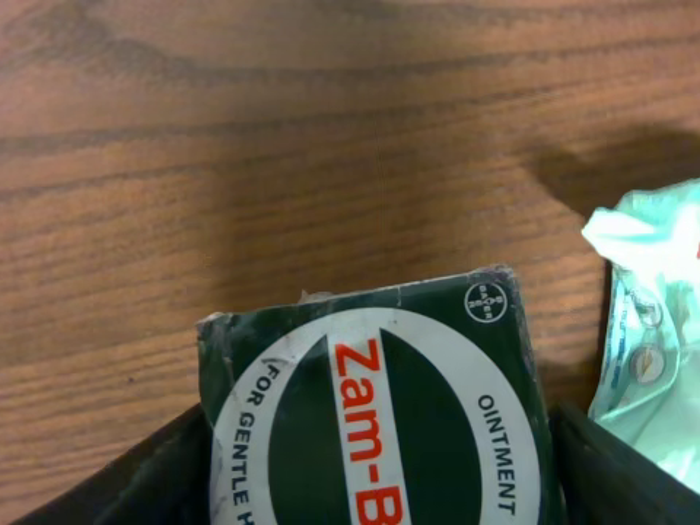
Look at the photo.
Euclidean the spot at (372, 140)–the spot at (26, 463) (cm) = 16.1
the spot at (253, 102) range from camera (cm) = 16.0
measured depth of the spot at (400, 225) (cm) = 15.4
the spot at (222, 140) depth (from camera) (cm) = 16.1
